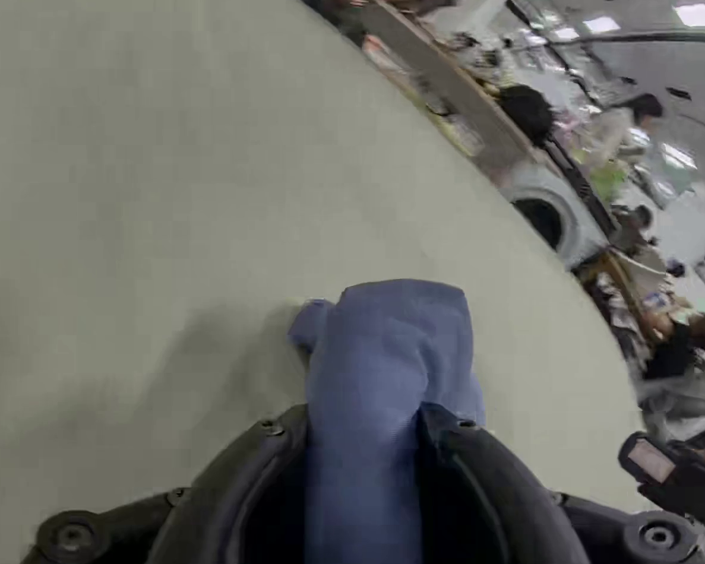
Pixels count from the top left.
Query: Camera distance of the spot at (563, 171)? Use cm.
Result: 118.1 cm
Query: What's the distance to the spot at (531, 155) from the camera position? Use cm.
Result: 107.1 cm
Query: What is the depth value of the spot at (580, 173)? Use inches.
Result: 45.9 in
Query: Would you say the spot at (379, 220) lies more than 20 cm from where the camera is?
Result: yep
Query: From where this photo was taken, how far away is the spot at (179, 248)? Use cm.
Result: 18.1 cm
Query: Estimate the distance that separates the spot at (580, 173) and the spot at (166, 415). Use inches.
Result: 61.2 in
